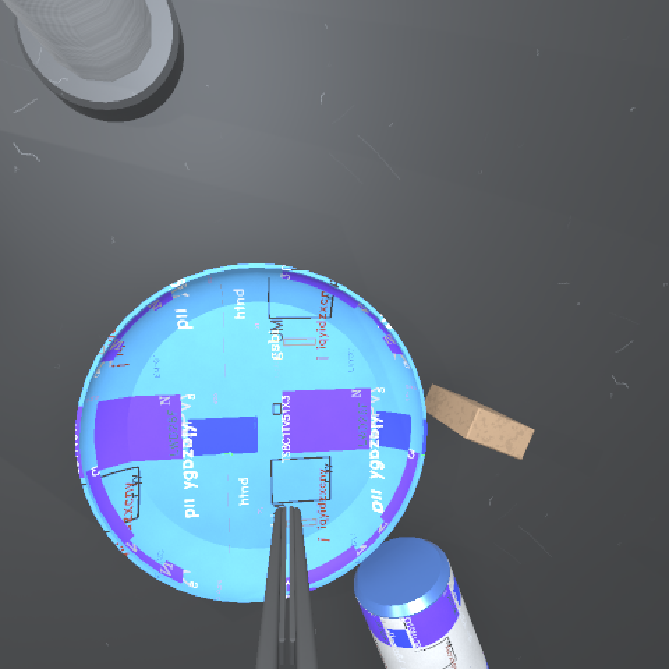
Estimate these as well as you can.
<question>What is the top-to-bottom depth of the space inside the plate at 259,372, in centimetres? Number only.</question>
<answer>2</answer>
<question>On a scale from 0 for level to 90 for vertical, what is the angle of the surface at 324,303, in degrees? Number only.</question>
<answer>37</answer>
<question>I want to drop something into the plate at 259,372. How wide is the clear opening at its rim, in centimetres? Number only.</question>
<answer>22</answer>
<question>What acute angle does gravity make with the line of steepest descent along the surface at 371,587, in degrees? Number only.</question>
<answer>0</answer>
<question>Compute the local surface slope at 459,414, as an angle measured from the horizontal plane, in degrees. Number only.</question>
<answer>90</answer>
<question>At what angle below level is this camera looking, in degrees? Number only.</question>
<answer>78</answer>
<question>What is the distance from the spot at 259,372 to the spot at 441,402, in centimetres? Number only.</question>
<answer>12</answer>
